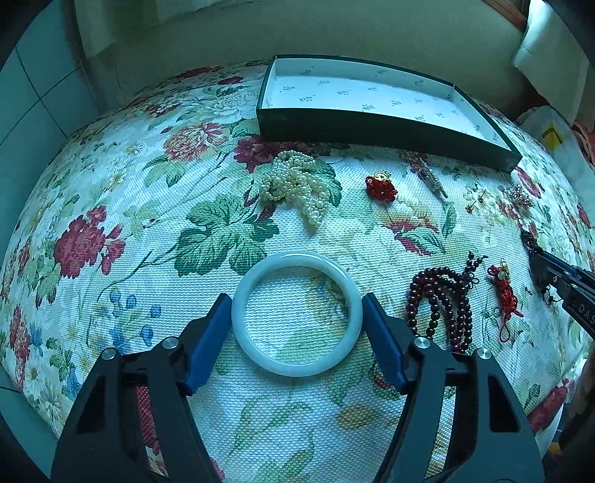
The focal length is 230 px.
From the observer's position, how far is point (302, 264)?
13.3 cm

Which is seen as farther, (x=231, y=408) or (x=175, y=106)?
(x=175, y=106)

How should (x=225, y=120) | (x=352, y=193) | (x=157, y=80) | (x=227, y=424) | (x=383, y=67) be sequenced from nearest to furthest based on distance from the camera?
1. (x=227, y=424)
2. (x=352, y=193)
3. (x=225, y=120)
4. (x=383, y=67)
5. (x=157, y=80)

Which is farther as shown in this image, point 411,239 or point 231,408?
point 411,239

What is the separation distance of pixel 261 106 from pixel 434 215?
175 mm

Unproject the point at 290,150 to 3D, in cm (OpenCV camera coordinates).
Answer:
(-0.6, -7.3, 17.7)

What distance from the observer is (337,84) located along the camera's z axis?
0.276m

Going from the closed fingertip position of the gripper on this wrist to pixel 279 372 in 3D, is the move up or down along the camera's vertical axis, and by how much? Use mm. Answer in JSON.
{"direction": "down", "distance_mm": 32}

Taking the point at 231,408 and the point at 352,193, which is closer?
the point at 231,408

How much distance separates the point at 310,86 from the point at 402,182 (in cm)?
20.1

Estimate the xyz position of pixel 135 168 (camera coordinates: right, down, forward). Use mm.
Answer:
(-166, -74, 185)

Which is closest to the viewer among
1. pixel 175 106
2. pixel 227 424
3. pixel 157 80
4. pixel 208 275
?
pixel 227 424

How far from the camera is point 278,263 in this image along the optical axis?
0.131 metres

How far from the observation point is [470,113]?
0.842 ft

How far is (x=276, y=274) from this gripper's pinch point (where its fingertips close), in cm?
1.9

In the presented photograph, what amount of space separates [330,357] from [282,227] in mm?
85

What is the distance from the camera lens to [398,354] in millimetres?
69

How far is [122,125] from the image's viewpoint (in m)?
0.242

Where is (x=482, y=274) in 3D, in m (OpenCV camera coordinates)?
(0.143, 0.026, 0.133)

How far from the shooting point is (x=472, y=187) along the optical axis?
0.180 m

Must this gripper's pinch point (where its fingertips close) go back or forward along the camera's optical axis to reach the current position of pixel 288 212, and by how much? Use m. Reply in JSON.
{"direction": "forward", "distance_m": 0.026}

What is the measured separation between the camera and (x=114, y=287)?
123 millimetres

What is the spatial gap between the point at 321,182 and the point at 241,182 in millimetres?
62

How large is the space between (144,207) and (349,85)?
12.14 inches

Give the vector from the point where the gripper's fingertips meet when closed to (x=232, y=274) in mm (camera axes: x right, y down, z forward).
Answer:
(-39, -14, 3)

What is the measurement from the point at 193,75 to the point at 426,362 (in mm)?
584

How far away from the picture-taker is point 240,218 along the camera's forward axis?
6.04 inches
